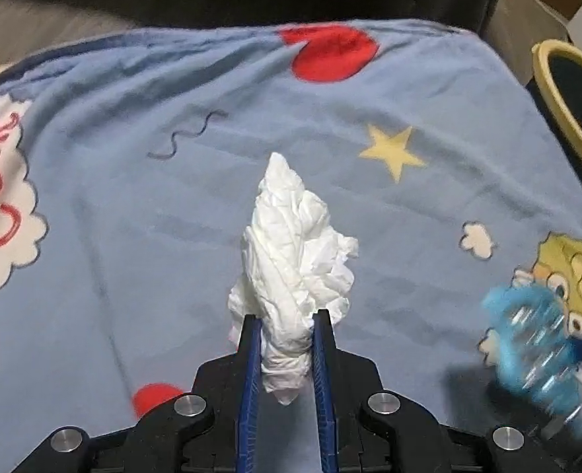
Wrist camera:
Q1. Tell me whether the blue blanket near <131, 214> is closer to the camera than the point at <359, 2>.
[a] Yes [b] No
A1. a

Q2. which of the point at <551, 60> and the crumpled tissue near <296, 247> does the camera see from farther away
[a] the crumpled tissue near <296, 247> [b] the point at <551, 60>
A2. b

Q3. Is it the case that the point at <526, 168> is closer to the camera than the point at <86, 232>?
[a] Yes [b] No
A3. b

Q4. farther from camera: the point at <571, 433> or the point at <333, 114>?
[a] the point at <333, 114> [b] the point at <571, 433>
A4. a

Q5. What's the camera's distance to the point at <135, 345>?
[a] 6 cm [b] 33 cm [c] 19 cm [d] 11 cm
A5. c

